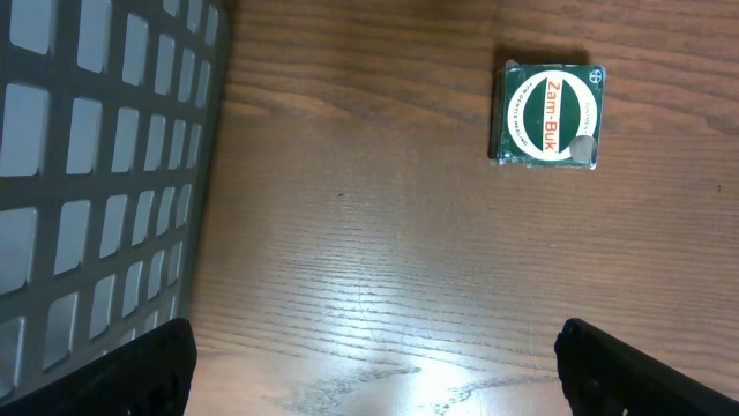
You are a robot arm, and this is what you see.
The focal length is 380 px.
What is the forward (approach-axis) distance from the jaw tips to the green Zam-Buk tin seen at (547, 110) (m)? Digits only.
0.166
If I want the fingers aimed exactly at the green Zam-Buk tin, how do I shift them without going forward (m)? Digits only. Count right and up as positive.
(0.110, 0.025)
